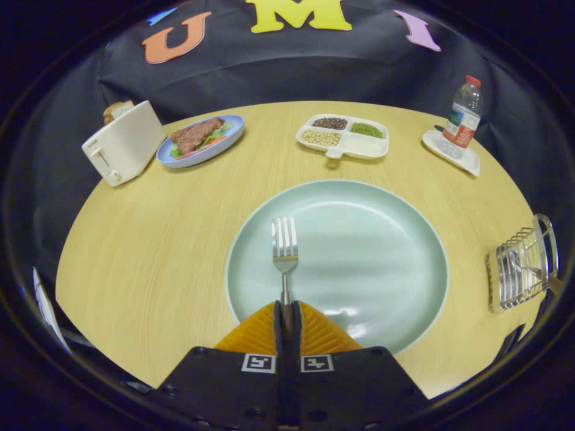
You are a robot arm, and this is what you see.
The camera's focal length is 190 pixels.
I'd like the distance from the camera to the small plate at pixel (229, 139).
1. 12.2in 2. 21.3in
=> 1. 12.2in
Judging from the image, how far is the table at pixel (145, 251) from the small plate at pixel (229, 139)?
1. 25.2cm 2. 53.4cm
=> 1. 25.2cm
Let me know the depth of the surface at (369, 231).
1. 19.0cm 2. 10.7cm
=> 1. 19.0cm
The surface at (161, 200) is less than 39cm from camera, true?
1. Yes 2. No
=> 1. Yes
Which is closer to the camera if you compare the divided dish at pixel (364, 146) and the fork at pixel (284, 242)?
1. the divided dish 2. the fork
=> 2. the fork
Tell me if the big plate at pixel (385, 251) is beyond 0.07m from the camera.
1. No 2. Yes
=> 2. Yes
